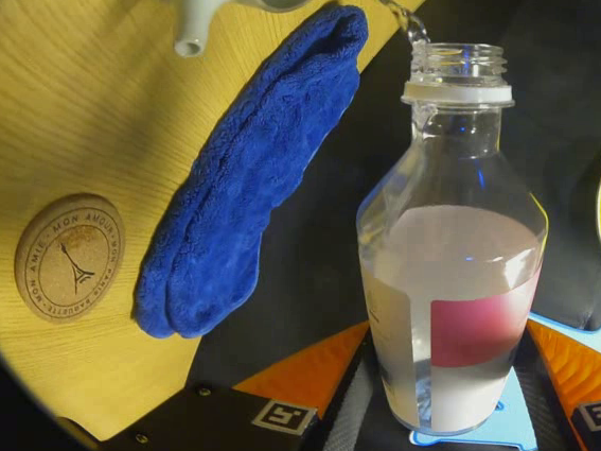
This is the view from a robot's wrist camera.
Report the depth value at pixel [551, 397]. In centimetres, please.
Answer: 6.7
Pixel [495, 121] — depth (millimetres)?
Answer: 69
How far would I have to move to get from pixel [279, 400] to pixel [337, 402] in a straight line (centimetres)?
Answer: 1.7
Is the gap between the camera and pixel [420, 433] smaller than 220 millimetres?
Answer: Yep
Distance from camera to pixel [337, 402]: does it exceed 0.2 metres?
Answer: Nope
